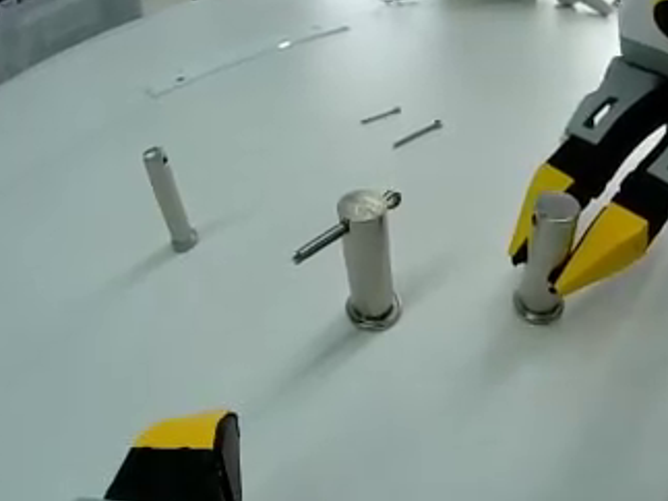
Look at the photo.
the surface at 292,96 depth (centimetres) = 40.7
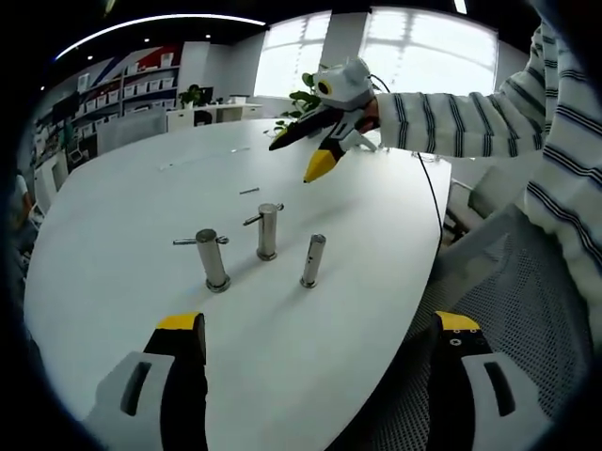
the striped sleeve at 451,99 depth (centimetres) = 20.6
